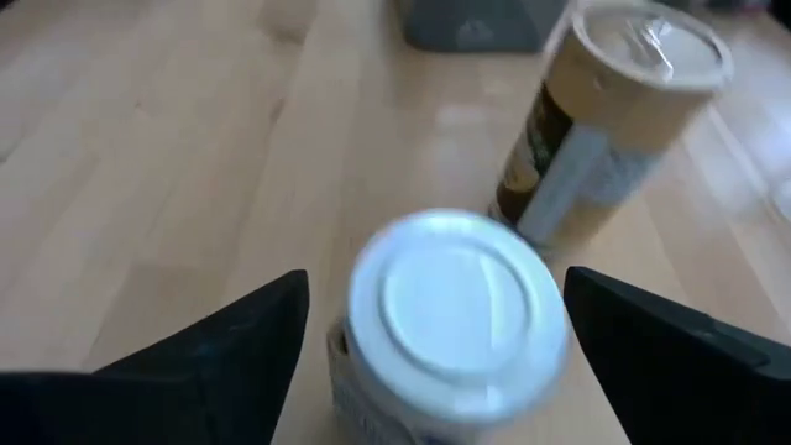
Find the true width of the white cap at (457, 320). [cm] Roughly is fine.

about 5cm

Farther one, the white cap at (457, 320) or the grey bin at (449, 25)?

the grey bin

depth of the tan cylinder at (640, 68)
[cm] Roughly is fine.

about 14cm

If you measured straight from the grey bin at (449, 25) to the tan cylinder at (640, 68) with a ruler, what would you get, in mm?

about 203mm

